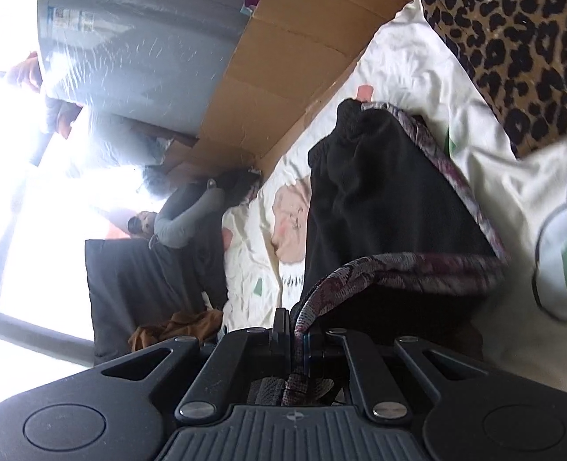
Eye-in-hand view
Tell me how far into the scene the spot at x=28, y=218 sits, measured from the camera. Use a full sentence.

Along the camera's viewing axis, the spot at x=28, y=218 is 98.7 centimetres out.

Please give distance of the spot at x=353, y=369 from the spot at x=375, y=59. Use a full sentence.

The real-world distance between the spot at x=353, y=369 and the spot at x=375, y=59 is approximately 50.2 centimetres.

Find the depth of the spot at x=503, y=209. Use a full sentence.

The spot at x=503, y=209 appears at a camera distance of 22.4 centimetres.

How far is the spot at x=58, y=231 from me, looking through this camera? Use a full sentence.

The spot at x=58, y=231 sits 103.6 centimetres from the camera.

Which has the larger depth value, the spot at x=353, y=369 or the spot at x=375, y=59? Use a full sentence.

Comparing how far the spot at x=353, y=369 and the spot at x=375, y=59 are from the camera, the farther is the spot at x=375, y=59.

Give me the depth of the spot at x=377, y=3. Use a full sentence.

The camera depth at the spot at x=377, y=3 is 43.6 centimetres.

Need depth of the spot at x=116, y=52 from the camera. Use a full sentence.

The spot at x=116, y=52 is at a depth of 66.3 centimetres.

